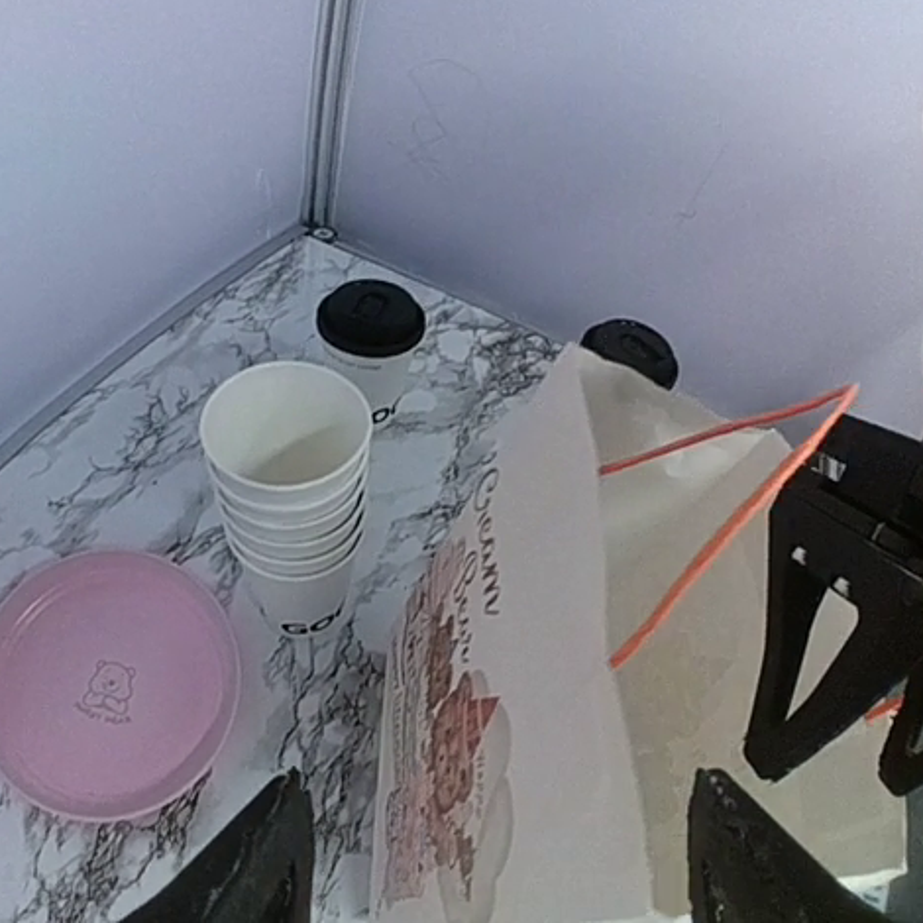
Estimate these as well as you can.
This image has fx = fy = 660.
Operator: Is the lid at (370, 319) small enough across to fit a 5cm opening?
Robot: no
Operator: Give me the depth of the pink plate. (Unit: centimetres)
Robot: 39.1
